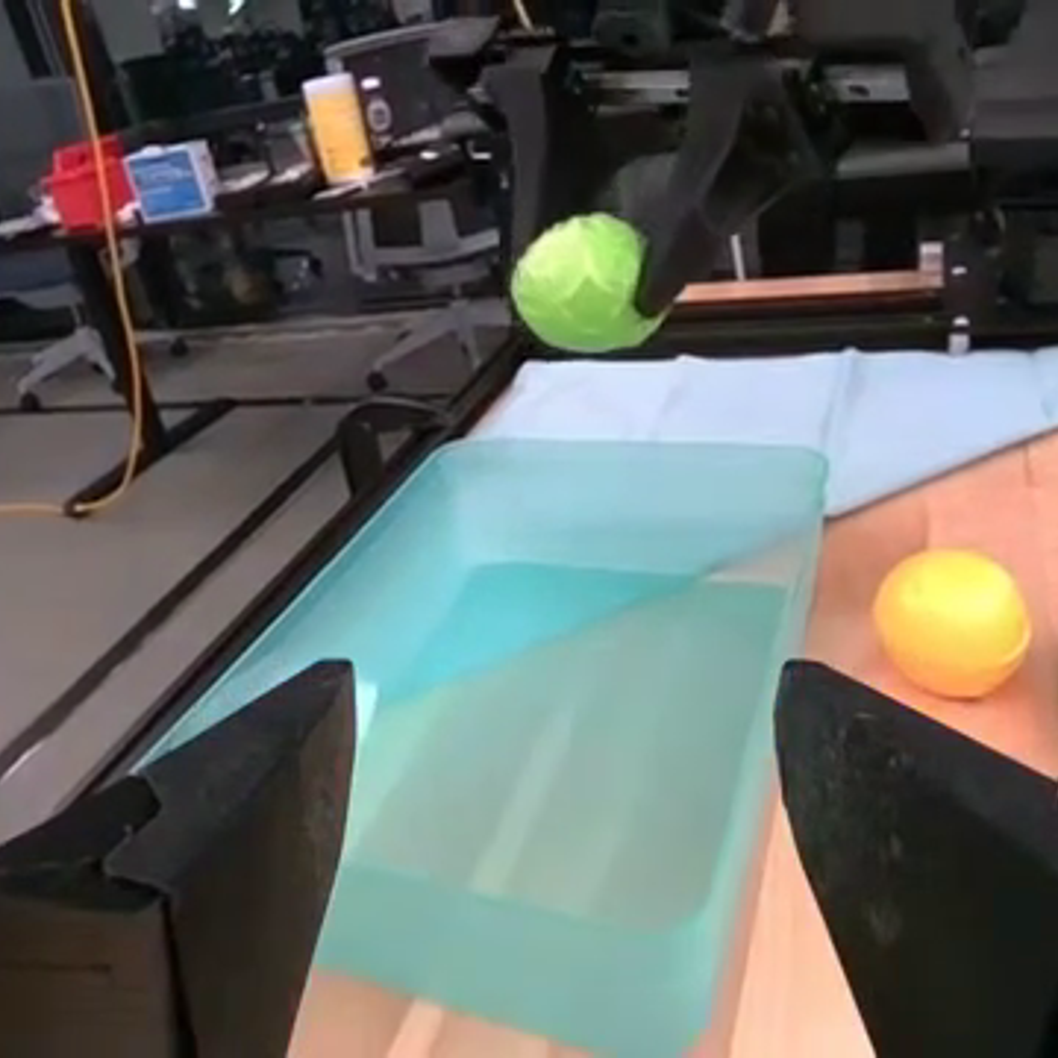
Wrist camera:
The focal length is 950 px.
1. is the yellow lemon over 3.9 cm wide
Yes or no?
Yes.
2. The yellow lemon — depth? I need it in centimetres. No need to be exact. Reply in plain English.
It's 34 cm away.
